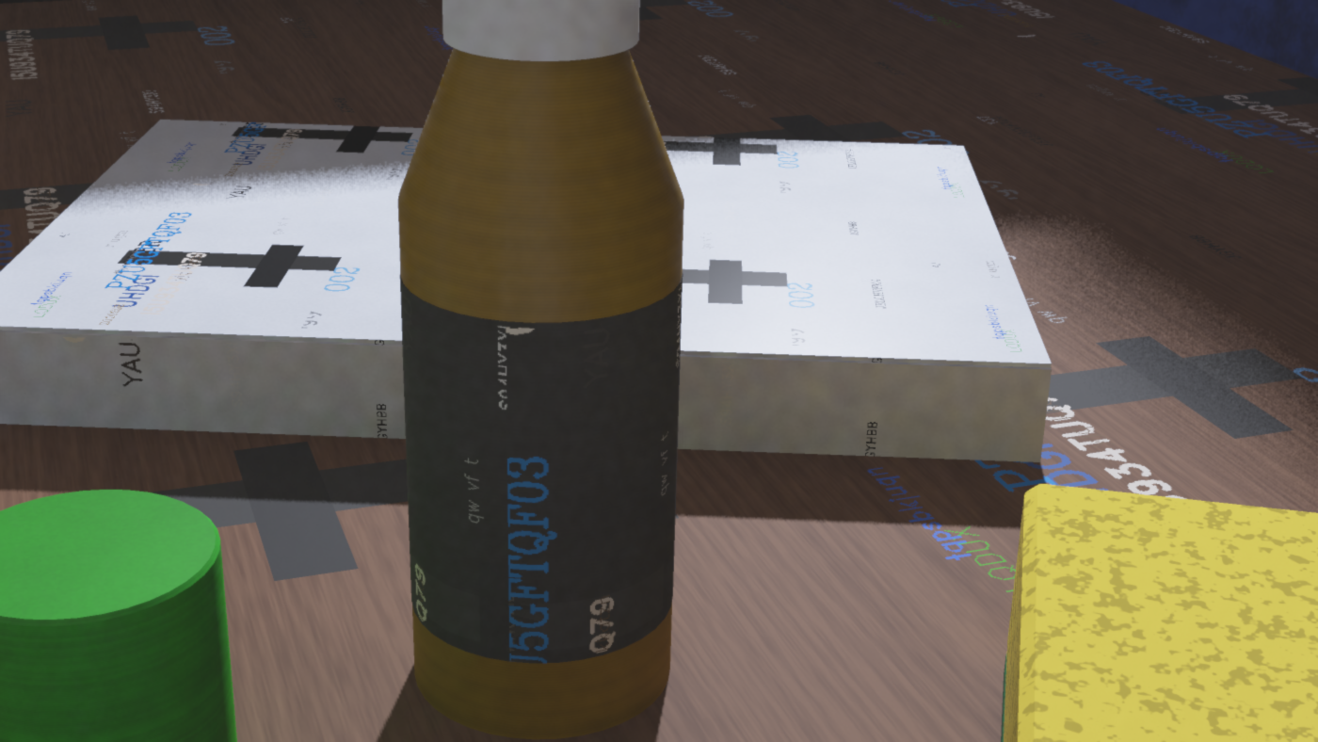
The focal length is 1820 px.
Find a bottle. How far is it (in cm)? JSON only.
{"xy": [541, 373], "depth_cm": 27.8}
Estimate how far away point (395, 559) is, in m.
0.36
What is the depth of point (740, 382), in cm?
40.1
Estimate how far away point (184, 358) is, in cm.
40.3
